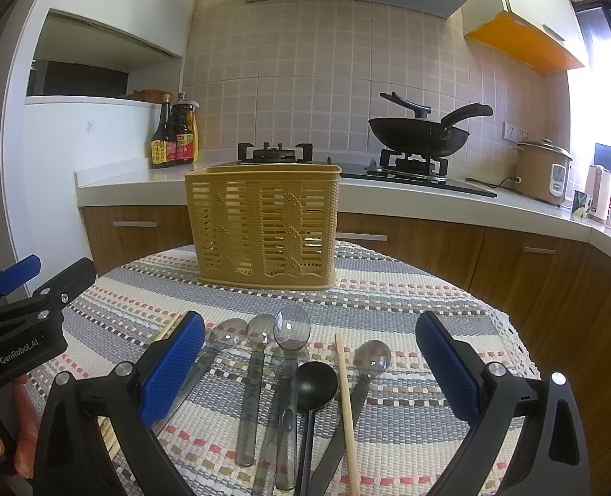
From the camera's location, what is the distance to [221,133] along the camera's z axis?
0.97m

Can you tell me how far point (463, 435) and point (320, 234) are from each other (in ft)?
0.82

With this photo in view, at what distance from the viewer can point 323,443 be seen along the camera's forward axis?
141 millimetres

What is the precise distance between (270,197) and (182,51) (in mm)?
1086

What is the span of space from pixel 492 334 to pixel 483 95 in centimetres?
112.2

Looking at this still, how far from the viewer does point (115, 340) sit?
0.21 metres

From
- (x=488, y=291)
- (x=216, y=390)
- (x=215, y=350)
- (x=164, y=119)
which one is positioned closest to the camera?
(x=216, y=390)

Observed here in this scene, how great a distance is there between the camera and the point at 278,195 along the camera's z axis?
10.78 inches

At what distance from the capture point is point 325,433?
0.15 m

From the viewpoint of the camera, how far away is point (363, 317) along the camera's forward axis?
0.27 metres

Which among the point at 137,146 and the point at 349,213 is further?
the point at 137,146

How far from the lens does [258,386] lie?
0.19 metres

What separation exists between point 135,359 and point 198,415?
96 mm

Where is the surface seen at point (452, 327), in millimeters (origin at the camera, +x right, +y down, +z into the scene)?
(163, 90, 245)

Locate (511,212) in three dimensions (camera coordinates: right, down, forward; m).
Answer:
(0.431, -0.073, 0.411)

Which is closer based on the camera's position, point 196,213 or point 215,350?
point 215,350

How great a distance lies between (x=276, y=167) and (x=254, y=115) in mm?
758

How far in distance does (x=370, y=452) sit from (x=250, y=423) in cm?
8.9

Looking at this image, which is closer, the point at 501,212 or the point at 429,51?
the point at 501,212

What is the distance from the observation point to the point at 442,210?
427 millimetres

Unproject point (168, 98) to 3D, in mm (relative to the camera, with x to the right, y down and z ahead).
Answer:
(-494, -531, 711)

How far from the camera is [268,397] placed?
17.9 centimetres

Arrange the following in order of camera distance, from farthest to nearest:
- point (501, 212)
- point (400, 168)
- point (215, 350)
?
point (400, 168)
point (501, 212)
point (215, 350)
